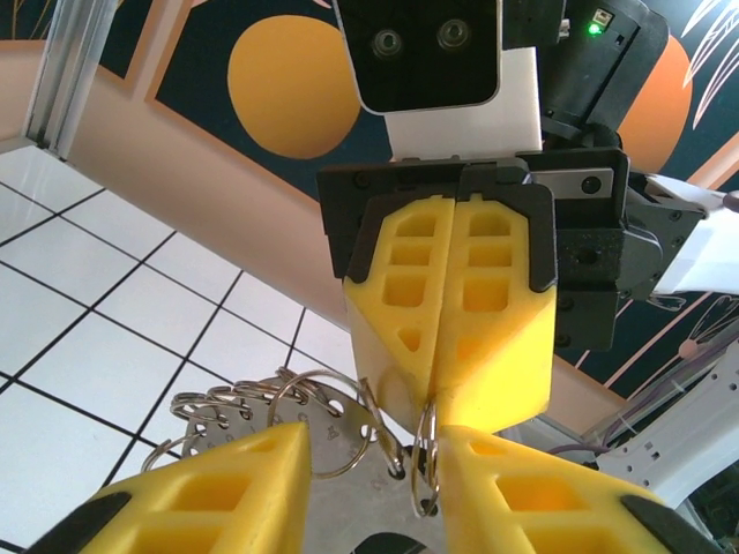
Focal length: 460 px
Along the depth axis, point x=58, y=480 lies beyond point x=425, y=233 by 18.5 cm.
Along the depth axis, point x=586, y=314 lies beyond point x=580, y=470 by 8.5 cm.
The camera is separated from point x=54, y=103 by 59.2 cm.
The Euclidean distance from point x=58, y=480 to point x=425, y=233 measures 33.3 cm.
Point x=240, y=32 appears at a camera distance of 56.5 cm.
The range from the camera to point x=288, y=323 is 59.7 cm.
